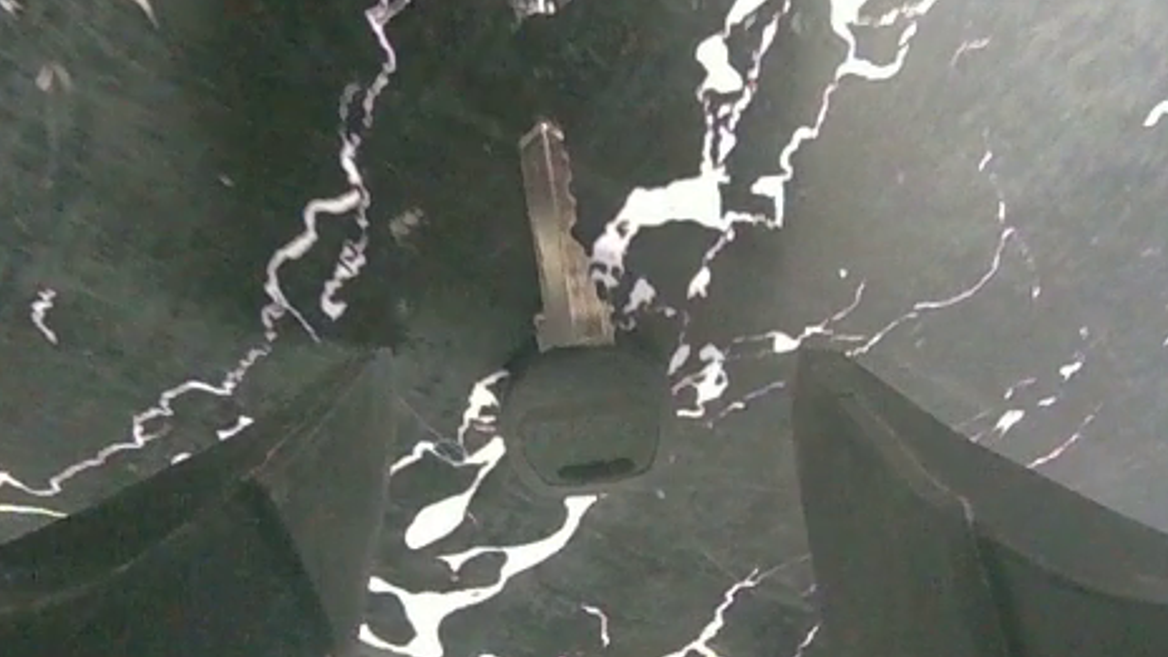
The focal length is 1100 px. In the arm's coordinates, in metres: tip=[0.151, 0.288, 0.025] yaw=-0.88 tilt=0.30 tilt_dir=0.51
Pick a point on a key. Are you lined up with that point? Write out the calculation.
Key: at (587, 404)
Spot straight below the gripper: (549, 312)
Error right in the picture ≈ 0.005 m
Error up in the picture ≈ -0.018 m
Picture right, in the arm's axes = (cos(yaw), sin(yaw)) = (cos(-0.88), sin(-0.88)) = (0.637, -0.771)
Picture up, in the arm's axes = (-sin(yaw), cos(yaw)) = (0.771, 0.637)
Move = error right · picture right + error up · picture up = 0.005 · (0.637, -0.771) + (-0.018) · (0.771, 0.637) = (-0.011, -0.015) m
New position = tip + move = (0.151, 0.288) + (-0.011, -0.015) = (0.140, 0.273) m
Distance to move = √((-0.011)² + (-0.015)²) = 0.019 m
Lined up (within 0.02 m)? 0.019 < 0.02, so yes
